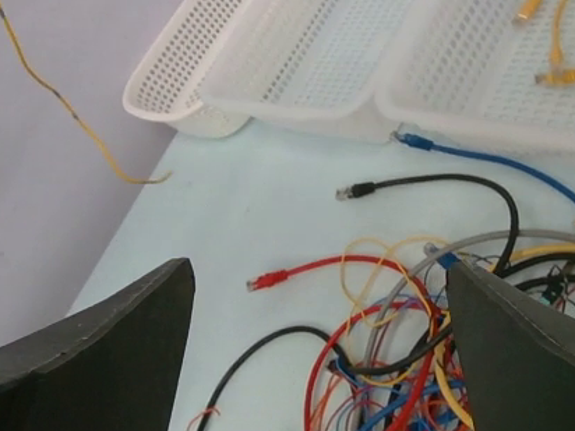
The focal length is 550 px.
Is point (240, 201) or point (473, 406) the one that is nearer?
point (473, 406)

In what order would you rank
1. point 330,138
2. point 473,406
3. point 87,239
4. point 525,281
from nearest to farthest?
point 473,406 < point 525,281 < point 330,138 < point 87,239

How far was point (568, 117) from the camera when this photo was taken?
452 millimetres

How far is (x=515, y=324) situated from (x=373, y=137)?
0.471 meters

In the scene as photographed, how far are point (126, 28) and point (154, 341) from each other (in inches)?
31.66

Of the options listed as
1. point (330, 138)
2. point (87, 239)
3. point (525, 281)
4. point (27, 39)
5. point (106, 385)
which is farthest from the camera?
point (87, 239)

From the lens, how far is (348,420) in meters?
0.444

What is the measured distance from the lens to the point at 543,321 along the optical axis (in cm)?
9.4

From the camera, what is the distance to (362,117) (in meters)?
0.494

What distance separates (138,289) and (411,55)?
41.5 cm

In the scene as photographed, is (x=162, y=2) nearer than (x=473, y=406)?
No

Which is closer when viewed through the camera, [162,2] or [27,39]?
[27,39]

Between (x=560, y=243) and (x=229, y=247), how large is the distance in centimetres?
36.9

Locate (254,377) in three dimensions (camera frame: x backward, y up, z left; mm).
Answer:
(-534, -157, 31)

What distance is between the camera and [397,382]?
418 mm

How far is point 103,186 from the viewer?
2.790 feet

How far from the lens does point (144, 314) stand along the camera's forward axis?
0.112m

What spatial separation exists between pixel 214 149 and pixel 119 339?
2.247 ft

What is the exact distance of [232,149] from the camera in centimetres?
74.4

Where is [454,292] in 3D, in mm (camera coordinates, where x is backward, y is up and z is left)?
(-142, -20, -44)

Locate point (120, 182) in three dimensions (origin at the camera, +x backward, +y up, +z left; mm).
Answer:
(-866, 52, 258)

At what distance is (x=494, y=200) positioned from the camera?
0.468 m

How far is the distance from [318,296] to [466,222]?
6.25 inches
